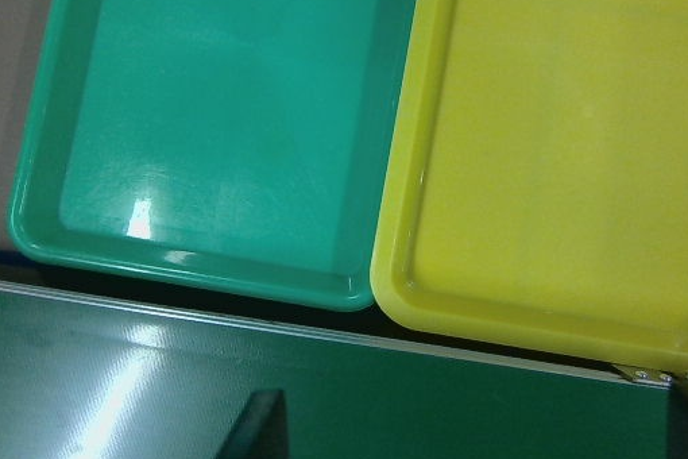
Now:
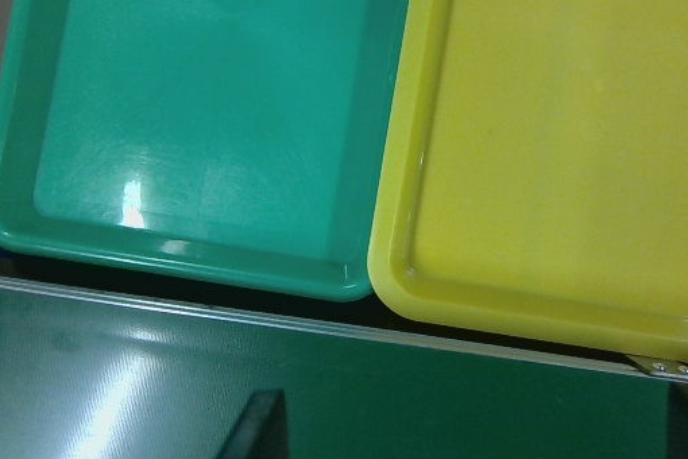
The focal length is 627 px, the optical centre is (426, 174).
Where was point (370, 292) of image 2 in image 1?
[372, 303]
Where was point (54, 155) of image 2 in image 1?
[78, 173]
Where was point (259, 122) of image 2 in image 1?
[270, 143]
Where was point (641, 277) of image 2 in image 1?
[627, 291]
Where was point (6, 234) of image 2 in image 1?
[33, 246]
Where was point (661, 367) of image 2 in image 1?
[644, 375]
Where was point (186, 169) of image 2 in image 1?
[202, 186]
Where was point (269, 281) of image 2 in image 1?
[277, 292]
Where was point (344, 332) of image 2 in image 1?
[348, 339]
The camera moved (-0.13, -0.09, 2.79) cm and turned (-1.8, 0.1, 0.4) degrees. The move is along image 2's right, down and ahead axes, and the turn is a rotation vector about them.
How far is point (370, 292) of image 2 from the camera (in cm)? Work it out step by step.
Same point in image 1: (372, 303)
Lens distortion: small
Without the rotation = (372, 303) rotated by (1.8, -0.1, -0.4) degrees = (372, 283)
Parallax in y = 283 - 292 = -9 px, too small to triangulate
Depth by eye ≈ 38.3 cm
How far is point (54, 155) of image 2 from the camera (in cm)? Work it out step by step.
Same point in image 1: (78, 173)
Lens distortion: small
Without the rotation = (78, 173) rotated by (1.8, -0.1, -0.4) degrees = (76, 156)
Parallax in x = 76 - 54 = 22 px
Pixels from centre = 76 - 426 = -350 px
Depth = (focal length × move right - pixels from centre × move ahead) / parallax = (627 × (-0.13) - (-350) × 2.79) / 22 = (-81.51 - (-976.5)) / 22 = 894.99 / 22 = 40.7 cm
